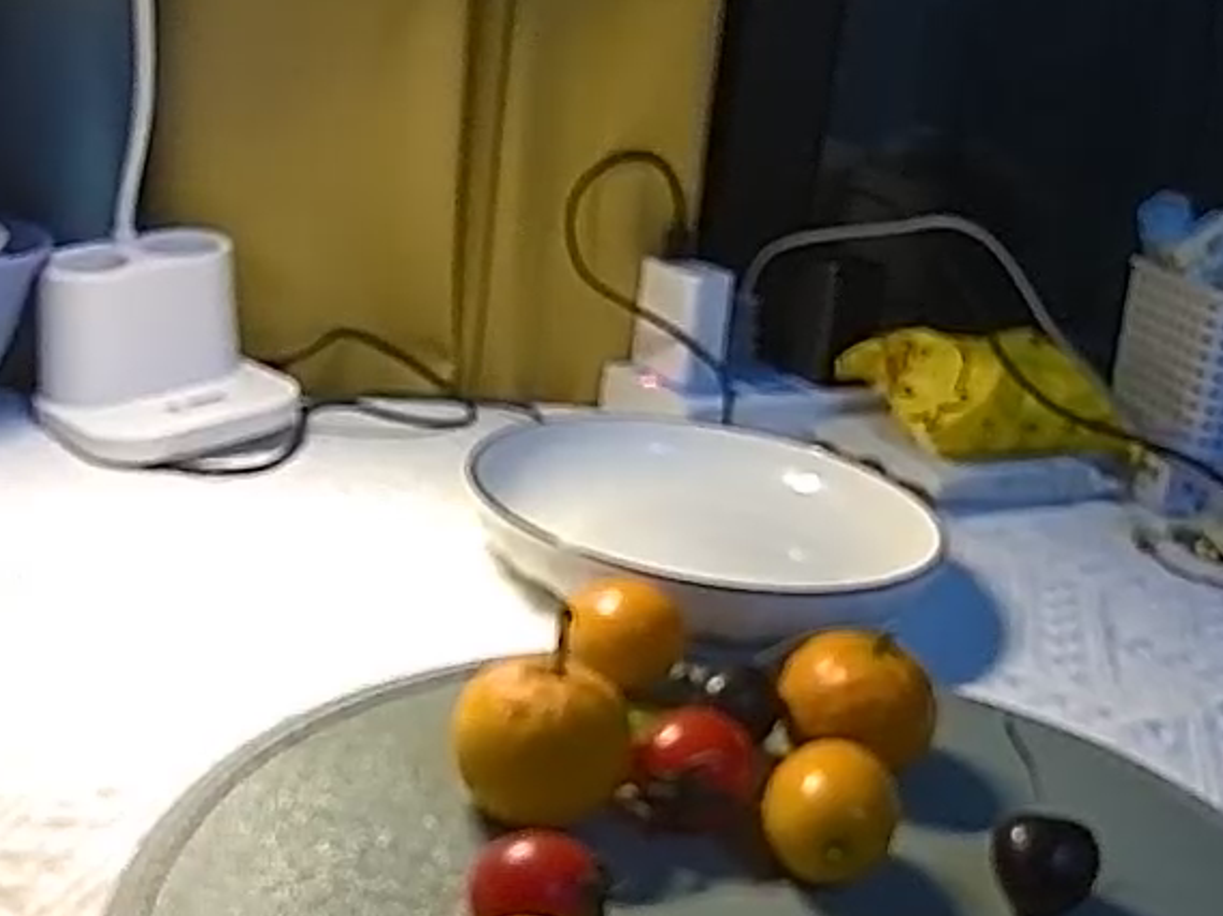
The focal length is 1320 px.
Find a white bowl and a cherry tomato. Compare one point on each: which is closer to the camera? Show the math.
White bowl: pixel (770, 534), depth ≈ 51.5 cm
Cherry tomato: pixel (531, 874), depth ≈ 26.2 cm
Compare the depths: 26.2 < 51.5
Answer: cherry tomato
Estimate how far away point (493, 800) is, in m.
0.30
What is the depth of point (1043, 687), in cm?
43.0
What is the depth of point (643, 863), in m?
0.31
